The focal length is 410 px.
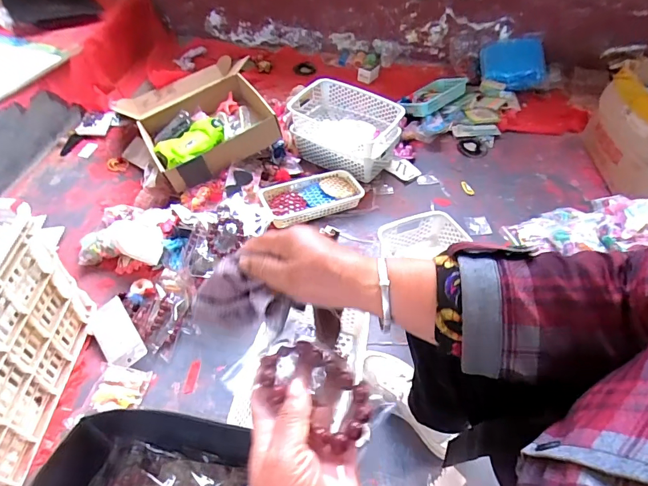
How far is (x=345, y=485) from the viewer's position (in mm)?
280

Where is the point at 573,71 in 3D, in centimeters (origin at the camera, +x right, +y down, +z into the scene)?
(99.0, -68.2, 161.8)

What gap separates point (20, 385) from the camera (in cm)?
66.5

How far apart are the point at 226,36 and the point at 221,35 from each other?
0.033 metres

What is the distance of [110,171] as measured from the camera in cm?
120.7

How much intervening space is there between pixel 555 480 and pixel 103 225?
1092 millimetres

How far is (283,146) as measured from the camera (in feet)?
3.983

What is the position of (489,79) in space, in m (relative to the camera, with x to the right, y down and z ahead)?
(0.624, -0.620, 1.542)

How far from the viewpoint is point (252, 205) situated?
105.1 cm

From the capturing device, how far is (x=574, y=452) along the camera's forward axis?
0.220m

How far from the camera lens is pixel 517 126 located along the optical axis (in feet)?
4.658

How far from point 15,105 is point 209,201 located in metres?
0.629

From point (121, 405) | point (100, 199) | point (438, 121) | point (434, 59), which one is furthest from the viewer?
point (434, 59)

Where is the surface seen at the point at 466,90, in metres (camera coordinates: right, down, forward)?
(0.521, -0.556, 1.492)

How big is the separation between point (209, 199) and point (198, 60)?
96.7 centimetres

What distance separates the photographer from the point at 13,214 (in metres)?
0.670

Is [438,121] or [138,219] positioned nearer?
[138,219]

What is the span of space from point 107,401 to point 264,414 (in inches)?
22.40

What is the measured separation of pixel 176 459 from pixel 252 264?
1.427ft

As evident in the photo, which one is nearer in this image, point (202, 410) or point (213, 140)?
point (202, 410)

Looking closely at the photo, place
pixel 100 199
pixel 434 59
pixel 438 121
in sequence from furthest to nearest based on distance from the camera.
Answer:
pixel 434 59 > pixel 438 121 > pixel 100 199

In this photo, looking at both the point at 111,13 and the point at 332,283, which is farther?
the point at 111,13

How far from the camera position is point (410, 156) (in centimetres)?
127.4
